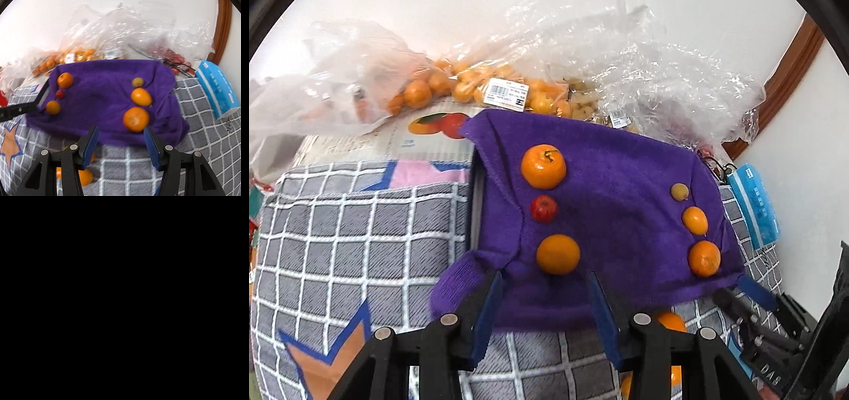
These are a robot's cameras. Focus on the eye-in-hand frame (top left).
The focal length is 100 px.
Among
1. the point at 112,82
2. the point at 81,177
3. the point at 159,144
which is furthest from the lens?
the point at 112,82

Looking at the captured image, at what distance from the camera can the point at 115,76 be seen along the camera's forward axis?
0.888 feet

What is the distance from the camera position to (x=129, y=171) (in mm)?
134

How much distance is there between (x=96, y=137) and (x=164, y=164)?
0.069 m

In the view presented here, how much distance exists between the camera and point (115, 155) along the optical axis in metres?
0.155

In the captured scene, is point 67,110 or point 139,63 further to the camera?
point 139,63

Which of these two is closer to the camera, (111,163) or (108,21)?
(111,163)

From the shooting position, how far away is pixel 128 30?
9.32 inches

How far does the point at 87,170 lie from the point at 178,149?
15.8 centimetres

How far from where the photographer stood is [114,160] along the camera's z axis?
0.149 meters

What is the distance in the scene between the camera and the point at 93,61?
0.907ft

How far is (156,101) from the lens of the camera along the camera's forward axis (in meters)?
0.205

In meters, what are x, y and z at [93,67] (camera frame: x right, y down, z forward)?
(-0.077, -0.087, 0.280)

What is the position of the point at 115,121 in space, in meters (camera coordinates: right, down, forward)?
(-0.008, 0.045, 0.190)

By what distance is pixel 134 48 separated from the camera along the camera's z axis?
274 mm

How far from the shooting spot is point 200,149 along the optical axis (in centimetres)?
12.9

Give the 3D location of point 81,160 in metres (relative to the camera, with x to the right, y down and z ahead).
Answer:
(-0.029, 0.046, 0.063)

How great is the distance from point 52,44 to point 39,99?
0.321 m

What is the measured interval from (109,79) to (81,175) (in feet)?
0.741

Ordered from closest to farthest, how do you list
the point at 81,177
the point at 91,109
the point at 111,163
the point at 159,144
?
the point at 159,144
the point at 81,177
the point at 111,163
the point at 91,109

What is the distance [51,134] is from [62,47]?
331 millimetres

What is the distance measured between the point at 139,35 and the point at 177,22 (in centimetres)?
23.5

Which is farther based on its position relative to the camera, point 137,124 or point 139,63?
point 139,63
